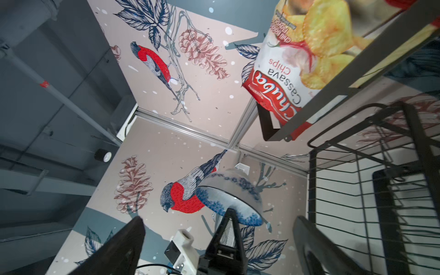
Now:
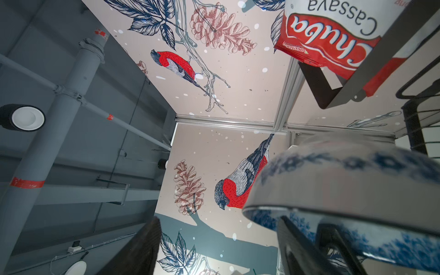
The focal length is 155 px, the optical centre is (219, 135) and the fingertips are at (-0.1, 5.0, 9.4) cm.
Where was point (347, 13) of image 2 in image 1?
[288, 86]
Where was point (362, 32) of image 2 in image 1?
[293, 101]
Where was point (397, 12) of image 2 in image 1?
[309, 98]
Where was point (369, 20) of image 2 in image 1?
[297, 95]
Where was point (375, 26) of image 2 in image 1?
[299, 101]
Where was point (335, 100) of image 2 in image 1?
[274, 136]
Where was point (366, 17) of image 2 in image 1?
[296, 93]
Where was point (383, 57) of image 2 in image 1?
[301, 119]
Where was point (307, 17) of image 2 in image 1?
[266, 77]
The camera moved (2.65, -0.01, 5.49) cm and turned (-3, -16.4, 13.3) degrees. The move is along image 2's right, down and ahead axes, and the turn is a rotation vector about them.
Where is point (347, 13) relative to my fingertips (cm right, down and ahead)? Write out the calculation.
Same point in image 1: (288, 86)
Lens distortion: small, but non-square pixels can throw off triangulation
Depth ~ 18.5 cm
Right of the camera ~ 15.4 cm
Down from the camera ~ -13.7 cm
Offset = (right, down, depth) - fingertips = (15.4, -13.7, 18.5) - (-0.1, 5.0, 9.4) = (15.5, -18.7, 9.1) cm
Between the fingers? no
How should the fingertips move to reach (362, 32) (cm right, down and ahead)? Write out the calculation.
Same point in image 1: (293, 101)
Lens distortion: small, but non-square pixels can throw off triangulation
Depth ~ 18.1 cm
Right of the camera ~ 16.8 cm
Down from the camera ~ -11.3 cm
Offset = (right, down, depth) - fingertips = (16.8, -11.3, 18.1) - (-0.1, 5.0, 9.4) = (16.9, -16.3, 8.7) cm
Between the fingers? no
